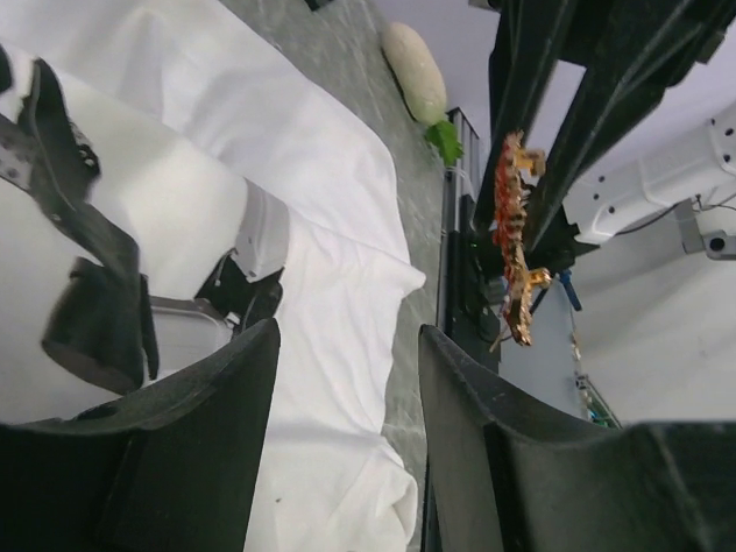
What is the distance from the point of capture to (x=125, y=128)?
19.4 centimetres

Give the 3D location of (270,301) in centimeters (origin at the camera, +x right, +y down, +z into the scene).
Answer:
(-6.2, 1.6, 29.0)

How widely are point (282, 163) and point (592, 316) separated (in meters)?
1.221

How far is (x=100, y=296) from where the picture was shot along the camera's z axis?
14.7 cm

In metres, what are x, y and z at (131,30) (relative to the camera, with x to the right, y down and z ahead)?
(-0.137, -0.141, 0.260)

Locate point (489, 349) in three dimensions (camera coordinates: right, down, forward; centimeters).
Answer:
(15.1, 9.2, 56.5)

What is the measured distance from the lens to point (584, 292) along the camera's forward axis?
1.243 metres

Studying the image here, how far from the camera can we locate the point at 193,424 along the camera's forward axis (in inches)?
3.12

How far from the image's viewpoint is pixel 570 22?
104 mm

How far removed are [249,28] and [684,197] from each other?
1.354ft

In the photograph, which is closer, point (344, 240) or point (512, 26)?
point (512, 26)

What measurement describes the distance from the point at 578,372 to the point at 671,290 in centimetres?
47.1

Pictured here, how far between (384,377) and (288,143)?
0.202m

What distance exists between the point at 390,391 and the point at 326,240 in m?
0.140

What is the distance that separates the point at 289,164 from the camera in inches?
13.62

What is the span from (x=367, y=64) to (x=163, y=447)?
531mm

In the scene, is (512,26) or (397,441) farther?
(397,441)

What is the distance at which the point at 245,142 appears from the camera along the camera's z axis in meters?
0.310

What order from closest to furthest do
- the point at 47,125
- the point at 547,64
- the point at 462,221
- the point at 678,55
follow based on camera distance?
the point at 547,64, the point at 678,55, the point at 47,125, the point at 462,221

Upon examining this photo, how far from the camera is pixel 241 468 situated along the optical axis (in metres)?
0.109

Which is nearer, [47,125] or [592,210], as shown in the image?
[47,125]

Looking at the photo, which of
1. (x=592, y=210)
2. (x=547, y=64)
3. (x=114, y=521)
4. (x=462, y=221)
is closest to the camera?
(x=114, y=521)

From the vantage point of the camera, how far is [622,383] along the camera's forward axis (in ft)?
5.120
